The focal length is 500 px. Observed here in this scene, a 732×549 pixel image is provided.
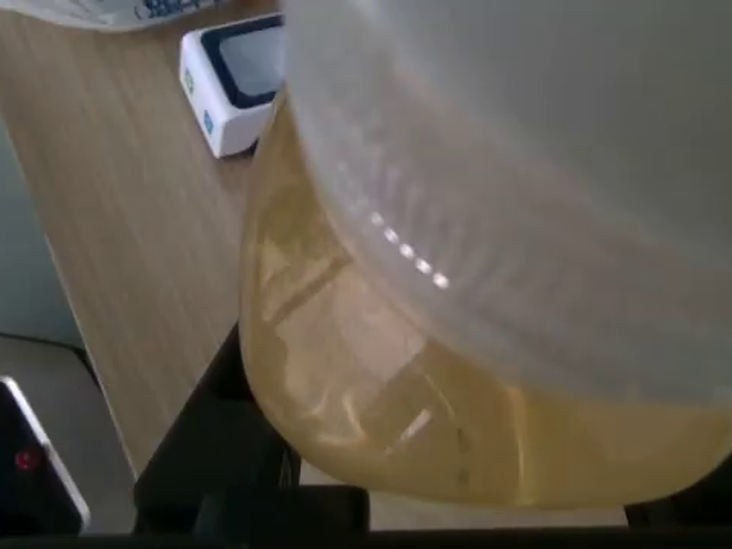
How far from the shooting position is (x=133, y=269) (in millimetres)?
392

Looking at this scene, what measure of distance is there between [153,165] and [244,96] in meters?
0.10

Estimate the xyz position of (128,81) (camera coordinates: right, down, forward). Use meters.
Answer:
(-0.212, -0.174, 0.459)

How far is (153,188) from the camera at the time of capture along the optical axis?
42.3 cm

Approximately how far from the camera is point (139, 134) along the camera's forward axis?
441 millimetres

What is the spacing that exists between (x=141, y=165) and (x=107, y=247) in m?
0.08

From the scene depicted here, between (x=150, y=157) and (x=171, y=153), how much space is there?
18 mm

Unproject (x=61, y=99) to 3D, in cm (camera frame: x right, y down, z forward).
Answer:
(-25.6, -14.8, 43.4)

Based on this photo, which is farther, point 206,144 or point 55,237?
point 206,144

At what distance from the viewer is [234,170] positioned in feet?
1.48

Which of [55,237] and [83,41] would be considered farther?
[83,41]

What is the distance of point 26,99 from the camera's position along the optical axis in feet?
1.39

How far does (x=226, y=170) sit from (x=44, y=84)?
0.16 m

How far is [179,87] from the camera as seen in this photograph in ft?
1.55

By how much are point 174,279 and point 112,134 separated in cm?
14.4

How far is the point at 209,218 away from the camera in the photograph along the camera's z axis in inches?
16.77

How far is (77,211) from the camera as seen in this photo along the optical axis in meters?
0.40

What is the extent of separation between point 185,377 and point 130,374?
36 millimetres

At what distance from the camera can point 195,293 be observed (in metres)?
0.40

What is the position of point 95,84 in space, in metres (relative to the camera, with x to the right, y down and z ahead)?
(-0.236, -0.167, 0.449)
